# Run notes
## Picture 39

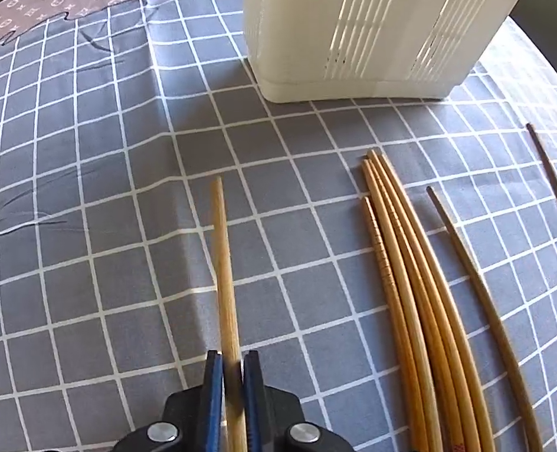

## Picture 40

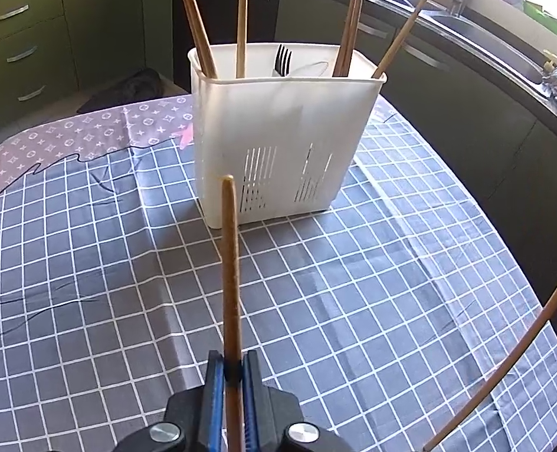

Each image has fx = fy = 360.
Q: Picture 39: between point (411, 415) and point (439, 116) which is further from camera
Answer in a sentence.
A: That's point (439, 116).
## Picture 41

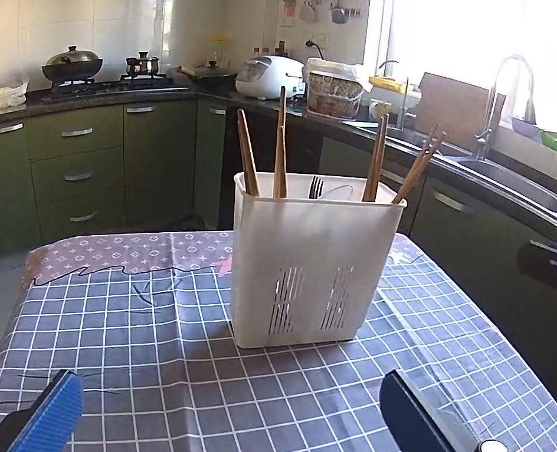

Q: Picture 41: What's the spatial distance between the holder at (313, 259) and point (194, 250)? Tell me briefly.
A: Roughly 237mm in a straight line.
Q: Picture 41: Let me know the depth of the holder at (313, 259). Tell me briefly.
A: Estimated at 302mm.
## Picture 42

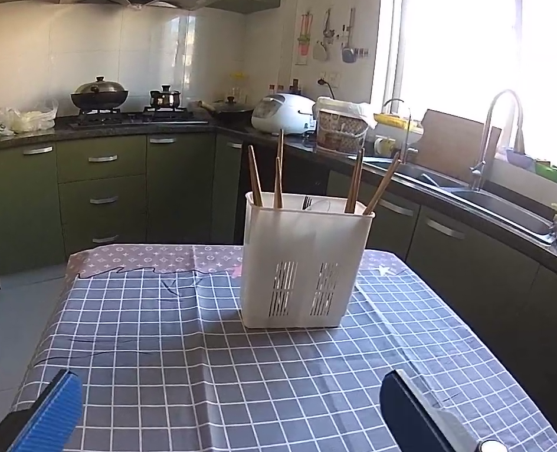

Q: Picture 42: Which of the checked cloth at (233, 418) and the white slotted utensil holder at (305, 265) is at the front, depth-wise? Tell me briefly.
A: The checked cloth.
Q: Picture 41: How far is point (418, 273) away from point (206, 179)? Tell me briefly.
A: Around 1521mm.
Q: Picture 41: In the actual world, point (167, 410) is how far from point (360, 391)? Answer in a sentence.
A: I'd say 175mm.
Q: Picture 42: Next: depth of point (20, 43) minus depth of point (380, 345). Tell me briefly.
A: Looks like 1096mm.
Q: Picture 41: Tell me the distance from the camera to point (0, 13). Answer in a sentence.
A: I'd say 1294mm.
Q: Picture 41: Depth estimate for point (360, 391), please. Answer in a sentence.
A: It's about 306mm away.
